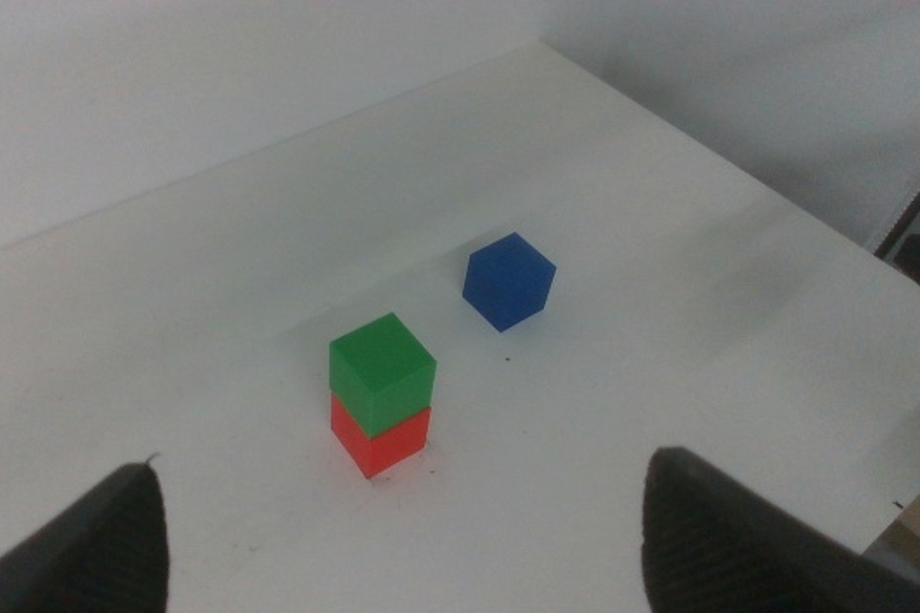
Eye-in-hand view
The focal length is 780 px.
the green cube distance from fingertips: 369 mm
